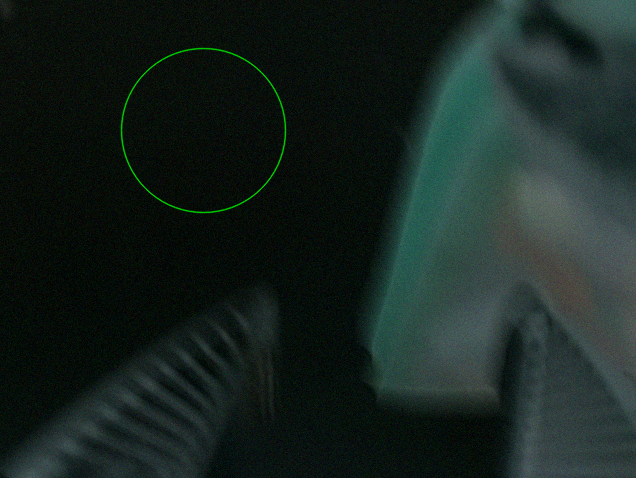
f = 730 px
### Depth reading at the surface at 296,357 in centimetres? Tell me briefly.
I'd say 35 centimetres.

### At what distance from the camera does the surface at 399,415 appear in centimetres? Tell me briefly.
Estimated at 32 centimetres.

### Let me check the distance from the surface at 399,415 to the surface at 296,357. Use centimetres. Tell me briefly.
About 6 centimetres apart.

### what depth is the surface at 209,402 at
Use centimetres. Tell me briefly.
It's roughly 11 centimetres from the lens.

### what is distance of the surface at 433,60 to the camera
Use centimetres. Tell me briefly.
Estimated at 36 centimetres.

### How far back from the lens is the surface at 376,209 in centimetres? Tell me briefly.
Looks like 35 centimetres.

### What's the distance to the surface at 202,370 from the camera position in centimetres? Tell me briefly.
Looks like 12 centimetres.

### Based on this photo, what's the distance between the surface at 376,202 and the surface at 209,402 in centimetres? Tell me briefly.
25 centimetres or so.

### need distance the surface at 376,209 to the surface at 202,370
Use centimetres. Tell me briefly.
~24 centimetres

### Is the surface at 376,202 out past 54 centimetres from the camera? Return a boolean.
false

